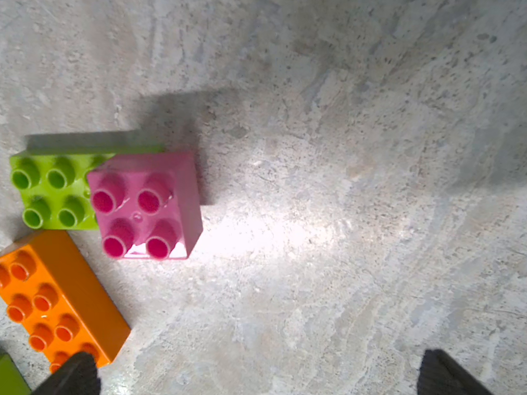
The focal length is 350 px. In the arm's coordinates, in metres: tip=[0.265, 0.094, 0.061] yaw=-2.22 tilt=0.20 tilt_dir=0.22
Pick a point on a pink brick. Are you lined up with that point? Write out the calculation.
Pink brick: pixel (145, 189)
Going straight down, the gripper lands at: (276, 248)
Offset right in the picture: about -0.040 m
Offset up in the picture: about 0.036 m
Picture right, in the arm's axes = (cos(yaw), sin(yaw)) = (cos(-2.22), sin(-2.22)) = (-0.605, -0.797)
Picture up, in the arm's axes = (-sin(yaw), cos(yaw)) = (0.797, -0.605)
Move = offset right * picture right + offset up * picture up = -0.040 * (-0.605, -0.797) + 0.036 * (0.797, -0.605) = (0.053, 0.010) m
New position = tip + move = (0.265, 0.094) + (0.053, 0.010) = (0.318, 0.104) m
Length of the move = sqrt(0.053^2 + 0.010^2) = 0.054 m
Lined up (within 0.02 m)? 0.054 >= 0.02, so no
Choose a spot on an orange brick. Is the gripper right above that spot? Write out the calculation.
Orange brick: pixel (40, 275)
Going straight down, the gripper lands at: (276, 248)
Offset right in the picture: about -0.100 m
Offset up in the picture: about -0.011 m
Picture right, in the arm's axes = (cos(yaw), sin(yaw)) = (cos(-2.22), sin(-2.22)) = (-0.605, -0.797)
Picture up, in the arm's axes = (-sin(yaw), cos(yaw)) = (0.797, -0.605)
Move = offset right * picture right + offset up * picture up = -0.100 * (-0.605, -0.797) + (-0.011) * (0.797, -0.605) = (0.052, 0.086) m
New position = tip + move = (0.265, 0.094) + (0.052, 0.086) = (0.317, 0.180) m
Length of the move = sqrt(0.052^2 + 0.086^2) = 0.100 m
Lined up (within 0.02 m)? 0.100 >= 0.02, so no
